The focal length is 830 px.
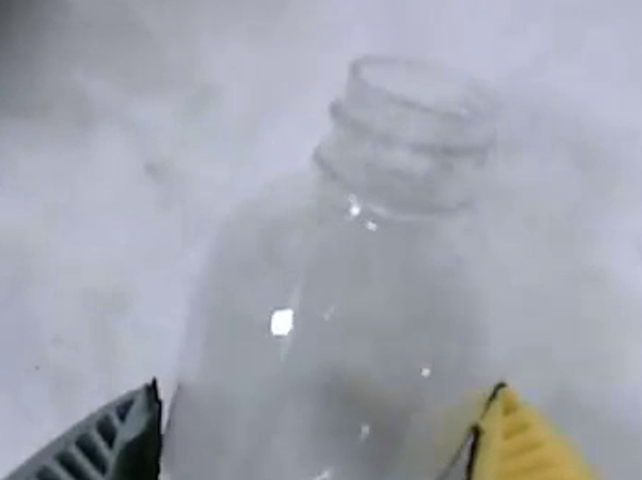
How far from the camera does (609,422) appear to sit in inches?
5.50

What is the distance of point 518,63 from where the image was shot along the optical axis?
12.1 cm

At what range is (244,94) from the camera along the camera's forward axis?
0.133 metres

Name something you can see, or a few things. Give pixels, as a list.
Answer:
- uncapped clear bottle (349, 345)

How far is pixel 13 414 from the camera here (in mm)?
173

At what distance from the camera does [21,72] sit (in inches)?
5.52

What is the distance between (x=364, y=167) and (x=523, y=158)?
2.3 cm

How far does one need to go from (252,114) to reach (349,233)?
0.025 m

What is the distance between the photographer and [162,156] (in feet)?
0.460

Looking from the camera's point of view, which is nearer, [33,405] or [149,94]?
[149,94]

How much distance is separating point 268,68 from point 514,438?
0.066 m

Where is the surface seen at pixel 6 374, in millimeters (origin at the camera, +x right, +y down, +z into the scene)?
(-67, 28, 168)

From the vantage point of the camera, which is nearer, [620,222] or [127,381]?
[620,222]

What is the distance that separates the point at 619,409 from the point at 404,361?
0.115ft

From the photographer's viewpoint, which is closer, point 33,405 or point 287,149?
point 287,149

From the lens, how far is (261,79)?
0.131 meters

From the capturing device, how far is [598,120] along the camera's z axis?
122 mm

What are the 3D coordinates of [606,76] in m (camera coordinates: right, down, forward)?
(0.038, -0.022, 0.120)
